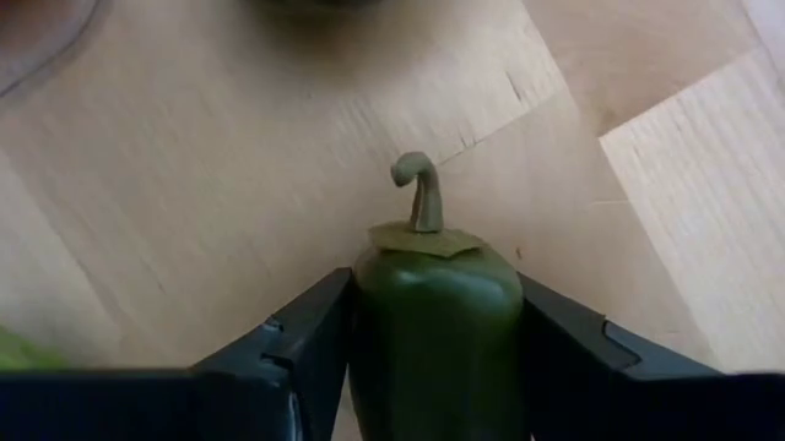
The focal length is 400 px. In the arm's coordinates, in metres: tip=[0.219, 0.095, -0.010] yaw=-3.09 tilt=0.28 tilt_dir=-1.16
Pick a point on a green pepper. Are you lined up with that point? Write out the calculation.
Green pepper: at (437, 331)
Going straight down, the gripper lands at: (429, 290)
Error right in the image ≈ 0.002 m
Error up in the image ≈ 0.000 m
Image right, in the arm's axes = (cos(yaw), sin(yaw)) = (cos(-3.09), sin(-3.09)) = (-0.999, -0.052)
Image up, in the arm's axes = (-sin(yaw), cos(yaw)) = (0.052, -0.999)
Move = error right · image right + error up · image up = 0.002 · (-0.999, -0.052) + 0.000 · (0.052, -0.999) = (-0.002, 0.000) m
New position = tip + move = (0.219, 0.095) + (-0.002, 0.000) = (0.217, 0.095) m
Distance to move = √((-0.002)² + 0.000²) = 0.002 m
Lined up (within 0.02 m)? 0.002 < 0.02, so yes
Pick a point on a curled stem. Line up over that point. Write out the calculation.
Curled stem: at (422, 190)
Going straight down, the gripper lands at: (429, 290)
Error right in the image ≈ -0.002 m
Error up in the image ≈ 0.028 m
Image right, in the arm's axes = (cos(yaw), sin(yaw)) = (cos(-3.09), sin(-3.09)) = (-0.999, -0.052)
Image up, in the arm's axes = (-sin(yaw), cos(yaw)) = (0.052, -0.999)
Move = error right · image right + error up · image up = -0.002 · (-0.999, -0.052) + 0.028 · (0.052, -0.999) = (0.003, -0.028) m
New position = tip + move = (0.219, 0.095) + (0.003, -0.028) = (0.222, 0.067) m
Distance to move = √(0.003² + (-0.028)²) = 0.028 m
Lined up before moving (within 0.02 m)? 0.028 ≥ 0.02, so no
